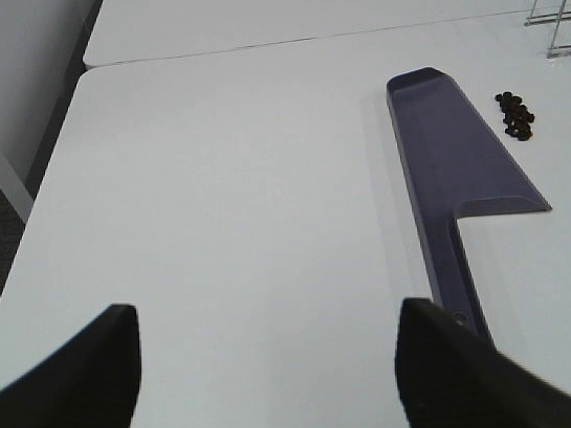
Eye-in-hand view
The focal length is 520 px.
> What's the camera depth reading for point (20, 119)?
About 61.1 cm
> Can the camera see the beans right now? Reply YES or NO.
YES
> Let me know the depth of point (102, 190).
About 53.3 cm
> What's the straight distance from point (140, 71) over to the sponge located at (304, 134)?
Sponge not found
